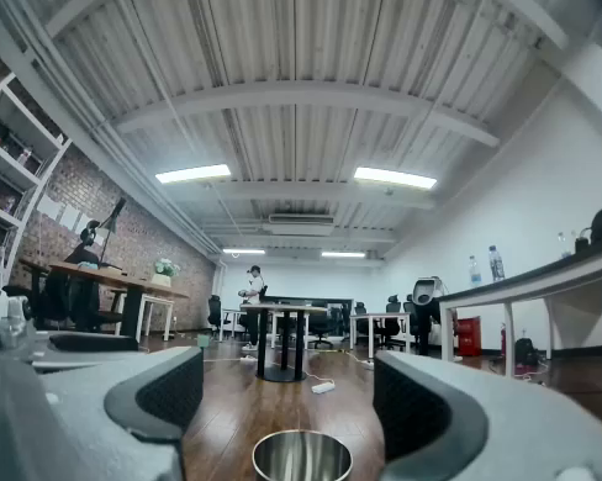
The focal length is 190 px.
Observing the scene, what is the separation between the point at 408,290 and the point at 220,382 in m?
4.50

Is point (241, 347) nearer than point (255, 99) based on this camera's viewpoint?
No

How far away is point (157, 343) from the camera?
215.4cm

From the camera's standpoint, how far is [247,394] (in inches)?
44.79

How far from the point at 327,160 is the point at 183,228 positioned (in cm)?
358.6

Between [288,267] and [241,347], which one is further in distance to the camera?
[288,267]

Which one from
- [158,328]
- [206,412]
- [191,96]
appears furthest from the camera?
[158,328]

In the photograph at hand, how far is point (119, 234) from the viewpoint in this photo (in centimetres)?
222.7

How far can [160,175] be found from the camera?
2.17 metres

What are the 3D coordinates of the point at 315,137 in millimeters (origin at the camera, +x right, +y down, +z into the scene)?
(221, -1517, 2574)

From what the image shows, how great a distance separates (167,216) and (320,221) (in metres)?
3.36

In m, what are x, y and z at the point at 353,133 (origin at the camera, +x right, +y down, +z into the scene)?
(0.764, -1.544, 2.483)

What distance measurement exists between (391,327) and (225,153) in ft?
15.35

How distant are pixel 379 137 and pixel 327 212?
216.7 centimetres

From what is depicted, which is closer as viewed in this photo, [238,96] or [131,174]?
[238,96]

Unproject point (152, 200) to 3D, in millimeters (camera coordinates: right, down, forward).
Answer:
(-2871, -844, 2970)

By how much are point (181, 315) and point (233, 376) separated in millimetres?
3357

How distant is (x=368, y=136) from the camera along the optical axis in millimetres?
2497

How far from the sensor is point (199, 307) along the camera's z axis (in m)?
4.73

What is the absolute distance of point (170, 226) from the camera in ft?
11.70

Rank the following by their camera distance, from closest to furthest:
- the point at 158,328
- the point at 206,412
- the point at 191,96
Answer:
the point at 206,412, the point at 191,96, the point at 158,328

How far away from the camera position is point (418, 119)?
1834 millimetres

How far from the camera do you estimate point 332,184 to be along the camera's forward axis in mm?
3375
